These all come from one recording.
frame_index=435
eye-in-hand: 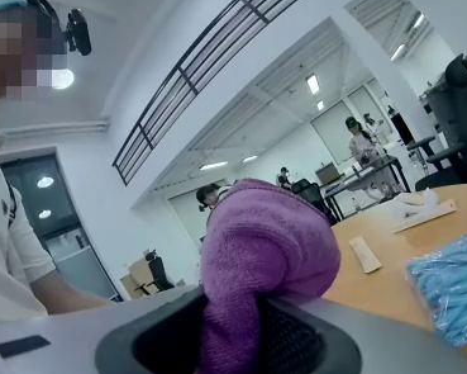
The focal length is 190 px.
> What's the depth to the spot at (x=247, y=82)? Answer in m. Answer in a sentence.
From where the picture was taken, the spot at (x=247, y=82) is about 2.38 m away.
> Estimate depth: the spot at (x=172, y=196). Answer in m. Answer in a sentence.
Looking through the camera, the spot at (x=172, y=196) is about 5.31 m away.
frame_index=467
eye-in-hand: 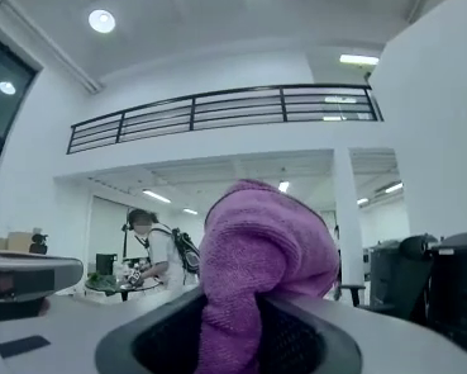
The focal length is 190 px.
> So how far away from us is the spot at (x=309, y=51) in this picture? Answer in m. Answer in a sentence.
Measured from the camera, the spot at (x=309, y=51) is 3.57 m away.
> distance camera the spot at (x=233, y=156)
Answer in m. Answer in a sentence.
The spot at (x=233, y=156) has a depth from the camera of 2.69 m.
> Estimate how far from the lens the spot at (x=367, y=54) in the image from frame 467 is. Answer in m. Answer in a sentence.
From where the picture was taken, the spot at (x=367, y=54) in the image from frame 467 is about 3.46 m away.
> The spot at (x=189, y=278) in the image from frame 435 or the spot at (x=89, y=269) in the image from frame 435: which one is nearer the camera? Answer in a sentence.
Checking the spot at (x=189, y=278) in the image from frame 435 against the spot at (x=89, y=269) in the image from frame 435, the one with less depth is the spot at (x=89, y=269) in the image from frame 435.
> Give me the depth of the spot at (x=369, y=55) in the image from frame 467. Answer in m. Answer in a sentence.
The spot at (x=369, y=55) in the image from frame 467 lies at roughly 3.51 m from the camera.
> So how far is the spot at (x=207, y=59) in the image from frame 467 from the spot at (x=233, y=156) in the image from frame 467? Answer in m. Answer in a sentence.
The direct distance between the spot at (x=207, y=59) in the image from frame 467 and the spot at (x=233, y=156) in the image from frame 467 works out to 2.45 m.
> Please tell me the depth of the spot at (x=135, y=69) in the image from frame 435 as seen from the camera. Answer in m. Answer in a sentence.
The spot at (x=135, y=69) in the image from frame 435 has a depth from the camera of 3.55 m.
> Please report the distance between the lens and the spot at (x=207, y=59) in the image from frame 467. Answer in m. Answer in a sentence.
The estimated depth of the spot at (x=207, y=59) in the image from frame 467 from the camera is 3.57 m.
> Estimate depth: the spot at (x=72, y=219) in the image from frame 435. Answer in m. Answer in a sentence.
The distance between the lens and the spot at (x=72, y=219) in the image from frame 435 is 3.41 m.
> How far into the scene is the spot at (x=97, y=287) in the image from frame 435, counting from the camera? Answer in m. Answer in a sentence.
In camera coordinates, the spot at (x=97, y=287) in the image from frame 435 has a depth of 3.10 m.
